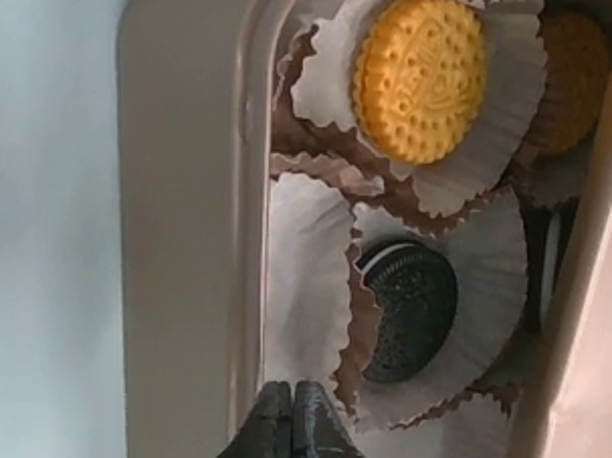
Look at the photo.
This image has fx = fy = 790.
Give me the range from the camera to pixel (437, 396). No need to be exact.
about 10 inches

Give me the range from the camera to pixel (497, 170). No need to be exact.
about 10 inches

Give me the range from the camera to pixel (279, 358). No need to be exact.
about 9 inches

